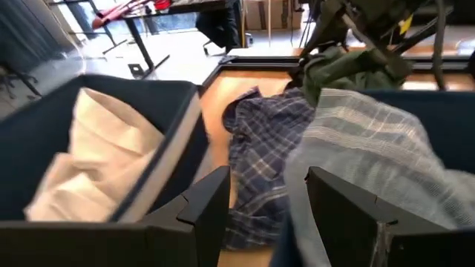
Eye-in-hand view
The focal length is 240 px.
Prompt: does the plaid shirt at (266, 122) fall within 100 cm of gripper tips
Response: Yes

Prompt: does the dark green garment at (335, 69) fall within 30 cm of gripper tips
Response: No

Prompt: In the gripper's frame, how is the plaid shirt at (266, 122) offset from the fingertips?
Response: Right: 4.5 cm, then down: 9.4 cm, then forward: 40.1 cm

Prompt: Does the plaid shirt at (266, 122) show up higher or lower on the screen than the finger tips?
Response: Higher

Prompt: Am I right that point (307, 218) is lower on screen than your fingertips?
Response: Yes

